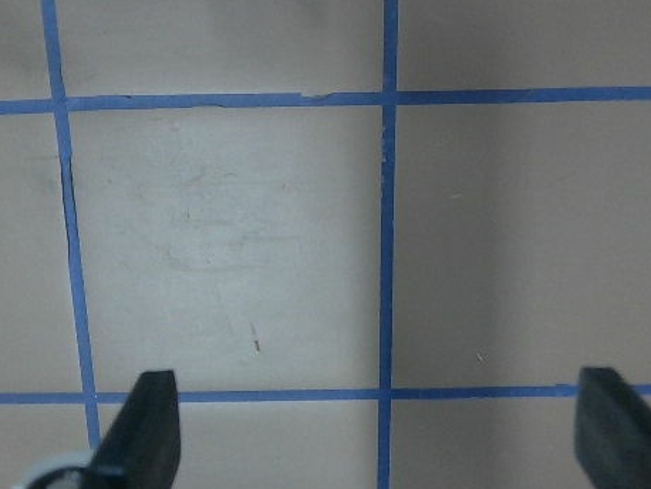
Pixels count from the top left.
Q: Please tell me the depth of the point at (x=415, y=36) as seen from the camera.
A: 0.463 m
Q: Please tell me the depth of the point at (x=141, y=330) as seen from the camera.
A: 0.527 m
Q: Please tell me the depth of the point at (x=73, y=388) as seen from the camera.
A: 0.542 m
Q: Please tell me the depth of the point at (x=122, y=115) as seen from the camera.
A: 0.480 m
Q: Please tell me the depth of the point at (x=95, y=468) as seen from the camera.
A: 0.108 m
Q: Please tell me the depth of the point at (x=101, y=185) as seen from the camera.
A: 0.494 m
